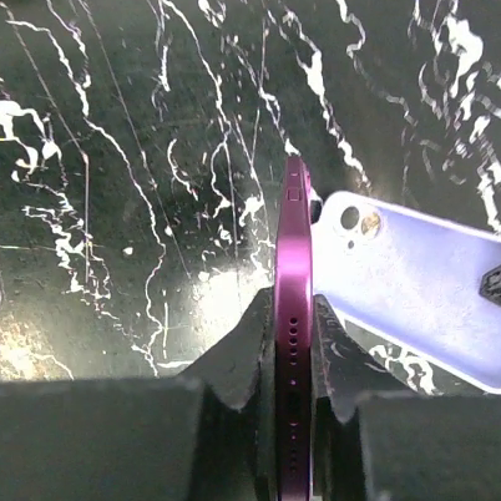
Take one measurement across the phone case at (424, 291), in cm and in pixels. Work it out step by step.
Physical span ≈ 7.1 cm
Endpoints: (407, 346), (448, 222)
Apparent span = √((448 − 407)² + (346 − 222)²) = 131 px
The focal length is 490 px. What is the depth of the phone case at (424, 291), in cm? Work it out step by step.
Distance from the camera = focal length × physical span / apparent span = 490 × 7.1 / 131 = 26.6 cm
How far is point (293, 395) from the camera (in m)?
0.11
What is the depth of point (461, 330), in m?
0.25
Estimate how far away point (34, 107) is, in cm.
27.9
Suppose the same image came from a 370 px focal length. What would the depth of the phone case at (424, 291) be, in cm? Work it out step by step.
Distance from the camera = focal length × physical span / apparent span = 370 × 7.1 / 131 = 20.1 cm
